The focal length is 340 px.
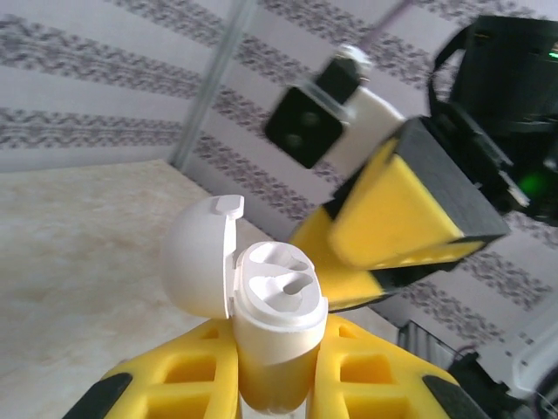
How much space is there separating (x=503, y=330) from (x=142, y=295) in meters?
0.742

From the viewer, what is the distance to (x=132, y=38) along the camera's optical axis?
632mm

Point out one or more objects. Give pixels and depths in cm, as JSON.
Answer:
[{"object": "white charging case", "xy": [277, 336], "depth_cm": 6.9}]

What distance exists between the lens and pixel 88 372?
1.154ft

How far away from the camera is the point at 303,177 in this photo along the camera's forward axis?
84.3 cm

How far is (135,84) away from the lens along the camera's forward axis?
69.9cm

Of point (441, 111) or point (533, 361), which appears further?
point (533, 361)

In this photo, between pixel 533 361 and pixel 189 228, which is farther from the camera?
pixel 533 361

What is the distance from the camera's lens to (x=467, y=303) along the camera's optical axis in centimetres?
75.1

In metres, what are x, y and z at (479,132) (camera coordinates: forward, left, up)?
(0.157, -0.096, 0.037)

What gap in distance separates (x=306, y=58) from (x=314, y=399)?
825 mm

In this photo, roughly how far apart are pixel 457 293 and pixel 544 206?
0.604 metres

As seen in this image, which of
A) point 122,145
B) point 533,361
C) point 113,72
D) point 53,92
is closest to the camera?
point 533,361

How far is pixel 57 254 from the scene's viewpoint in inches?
18.21

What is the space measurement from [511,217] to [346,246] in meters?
0.733

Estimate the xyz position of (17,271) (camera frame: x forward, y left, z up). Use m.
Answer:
(0.411, 0.310, -0.071)

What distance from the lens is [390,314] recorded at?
82.2cm

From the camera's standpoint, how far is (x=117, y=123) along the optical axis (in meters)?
0.716
